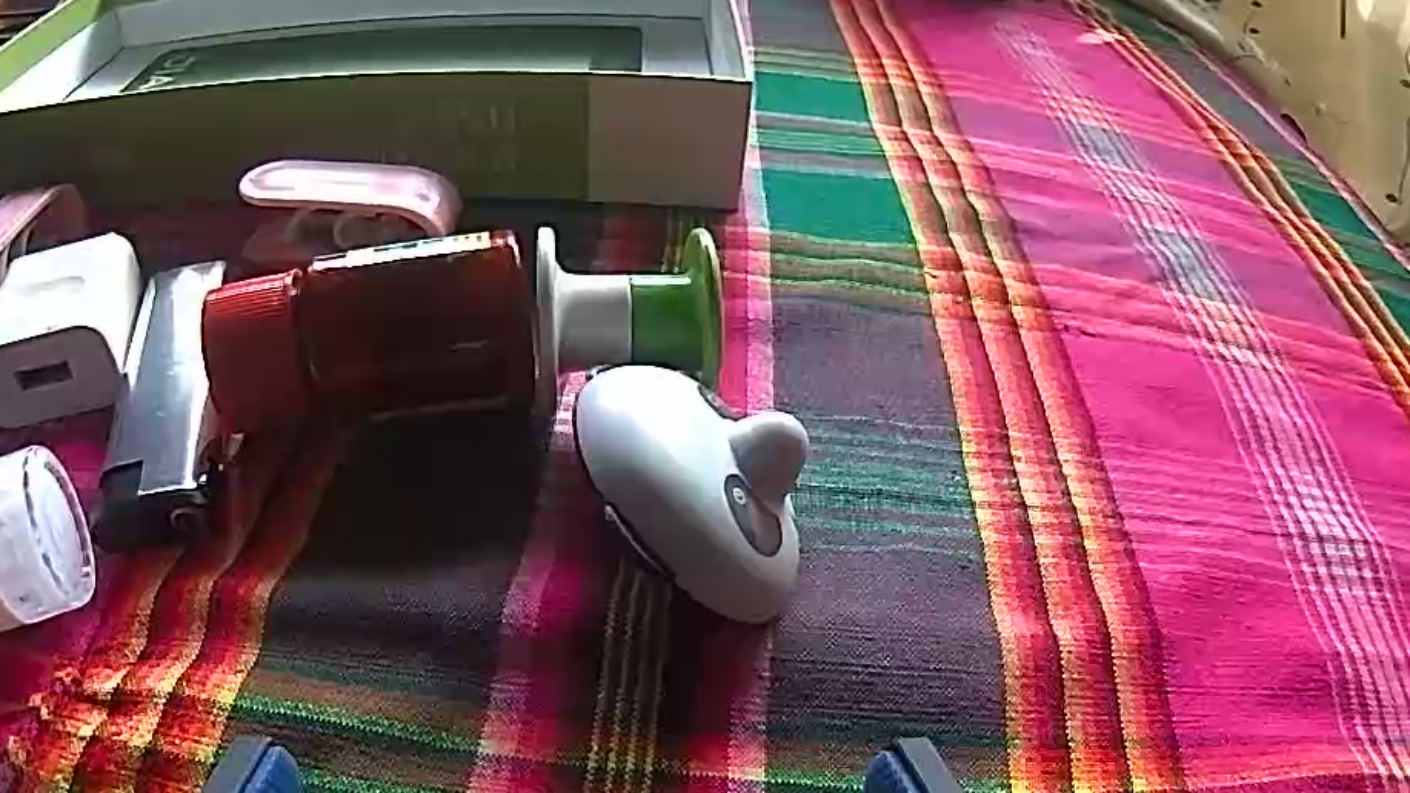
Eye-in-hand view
Suppose I rotate this shot 90° counterclockwise to make it portrait. Will the white charger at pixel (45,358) sit lower or higher in the frame than the red bottle at pixel (379,329)?
[1] lower
[2] higher
Answer: 1
Reading the objects left to right like words in a sentence, does the red bottle at pixel (379,329) come before or after the white charger?
[1] before
[2] after
Answer: 2
Laying a cloth over one half of the frame, right or left, which half leaves the part of the green box at pixel (302,31) uncovered?
[1] right
[2] left
Answer: 1
If the photo were read like a map with north at the top, which of the red bottle at pixel (379,329) or the white round cap at pixel (11,524) would be further north?
[1] the red bottle
[2] the white round cap
Answer: 1
Does the right half of the photo contain more or less of the white round cap at pixel (11,524) than the left half?
[1] more
[2] less
Answer: 2
Suppose the gripper picks items starting from the bottom of the frame and working up. Which of the white round cap at pixel (11,524) or the white charger does it pick second?
[1] the white charger
[2] the white round cap
Answer: 1
